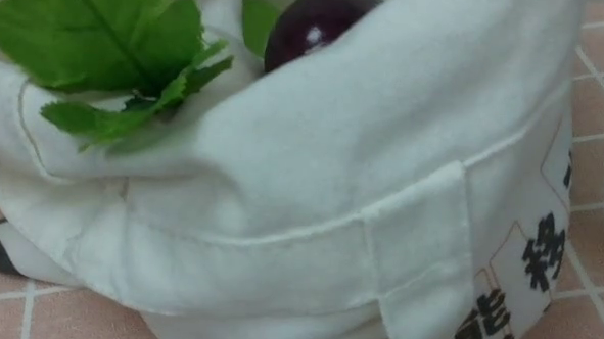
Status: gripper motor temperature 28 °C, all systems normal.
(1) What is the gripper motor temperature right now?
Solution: 28 °C
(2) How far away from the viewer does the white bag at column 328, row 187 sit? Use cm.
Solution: 19.5 centimetres
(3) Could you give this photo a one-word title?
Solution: Bag
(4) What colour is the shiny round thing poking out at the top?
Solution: It is a dark purple colour.
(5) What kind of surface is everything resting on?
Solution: A pinkish tiled surface with pale lines
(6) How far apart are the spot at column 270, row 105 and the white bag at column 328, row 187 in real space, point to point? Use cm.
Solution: 2.1 centimetres
